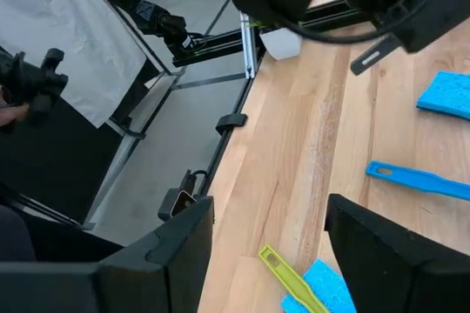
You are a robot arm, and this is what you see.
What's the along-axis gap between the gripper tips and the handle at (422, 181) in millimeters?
166

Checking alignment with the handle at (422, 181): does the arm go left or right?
right

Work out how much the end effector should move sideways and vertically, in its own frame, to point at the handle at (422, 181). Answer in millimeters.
right 177 / down 67

